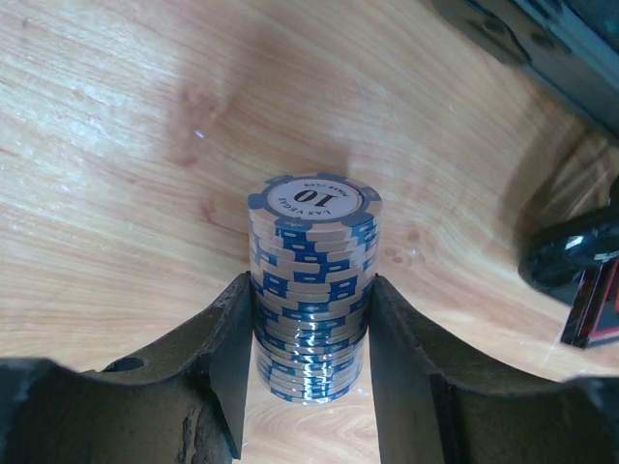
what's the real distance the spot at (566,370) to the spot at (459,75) ~177 millimeters
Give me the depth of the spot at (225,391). ~94 millimeters
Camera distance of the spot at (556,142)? ~155 millimeters
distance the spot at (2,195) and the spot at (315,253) ~99 millimeters
